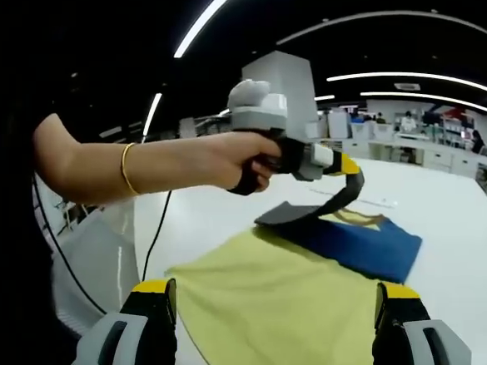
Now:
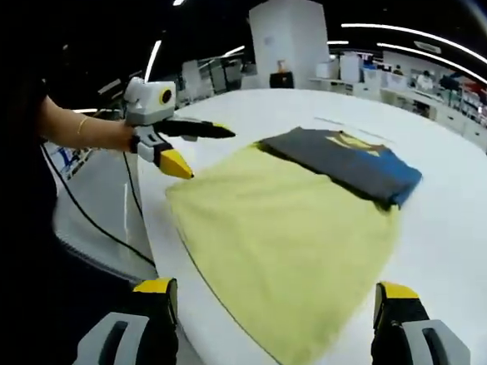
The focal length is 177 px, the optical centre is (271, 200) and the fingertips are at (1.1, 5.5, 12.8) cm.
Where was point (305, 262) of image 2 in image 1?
[312, 356]
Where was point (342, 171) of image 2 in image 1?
[344, 252]
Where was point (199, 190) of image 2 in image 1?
[199, 279]
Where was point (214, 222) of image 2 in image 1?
[218, 316]
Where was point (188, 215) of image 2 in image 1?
[191, 305]
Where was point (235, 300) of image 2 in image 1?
out of view
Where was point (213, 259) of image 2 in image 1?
[222, 356]
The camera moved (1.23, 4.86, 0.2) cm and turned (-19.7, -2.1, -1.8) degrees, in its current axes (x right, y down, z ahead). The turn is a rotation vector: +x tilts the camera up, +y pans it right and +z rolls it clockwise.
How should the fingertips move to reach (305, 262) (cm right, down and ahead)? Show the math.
Match in image 1: (312, 356)
Lens distortion: too large to triangulate
Depth by eye ≈ 17.4 cm
Right of the camera ≈ 3.5 cm
Down from the camera ≈ 6.5 cm
From the fingertips = (right, down, depth) − fingertips = (3.5, 6.5, 17.4) − (1.1, 5.5, 12.8) = (2.4, 1.0, 4.6) cm
If I closed now, would that point be between the fingertips? no
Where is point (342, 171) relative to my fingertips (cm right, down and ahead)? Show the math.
Match in image 1: (344, 252)
Lens distortion: too large to triangulate
Depth by eye ≈ 27.7 cm
Right of the camera ≈ 11.9 cm
Down from the camera ≈ -4.8 cm
From the fingertips = (right, down, depth) − fingertips = (11.9, -4.8, 27.7) − (1.1, 5.5, 12.8) = (10.8, -10.3, 14.9) cm
If I closed now, would that point be between the fingertips? no
